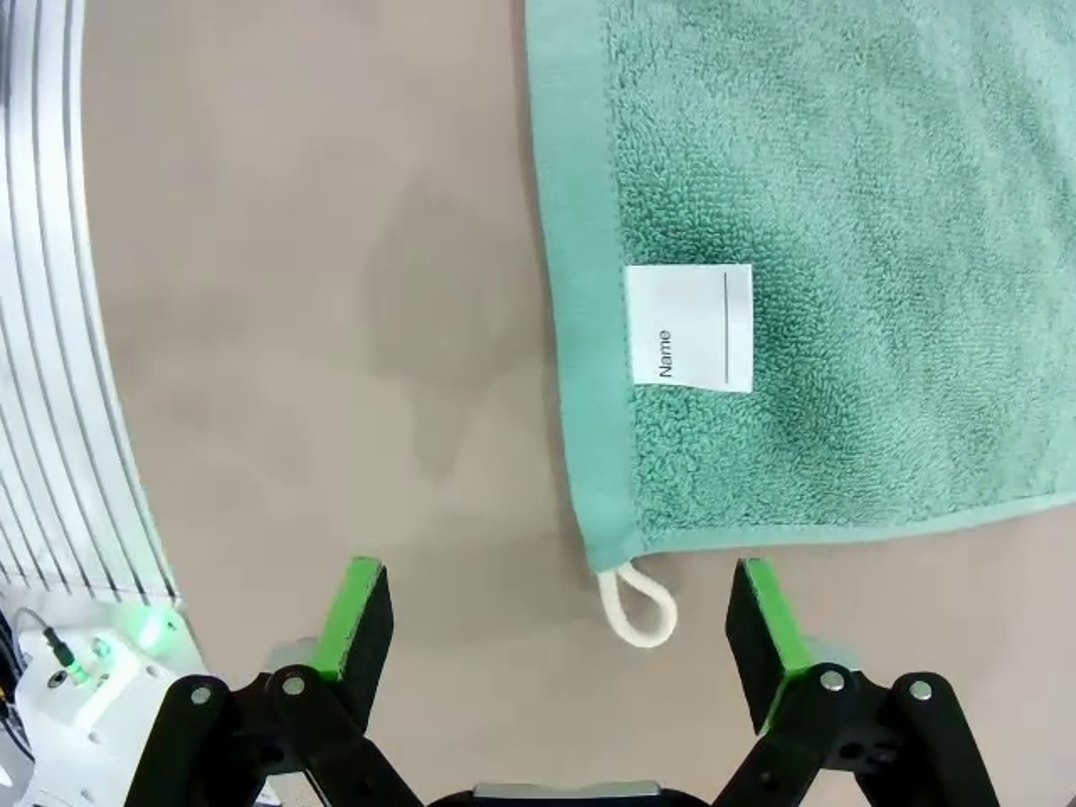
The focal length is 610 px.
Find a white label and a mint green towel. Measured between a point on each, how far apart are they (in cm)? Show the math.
White label: at (693, 310), depth ≈ 14.5 cm
Mint green towel: at (871, 152), depth ≈ 13.2 cm
Gap across the image ≈ 6.5 cm
Depth gap = 14.5 − 13.2 = 1.3 cm
Distance = √(gap across the image² + depth gap²) = √(6.5² + 1.3²) = 6.6 cm
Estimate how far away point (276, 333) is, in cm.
15.2
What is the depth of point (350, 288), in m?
0.147
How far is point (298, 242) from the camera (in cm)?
14.3
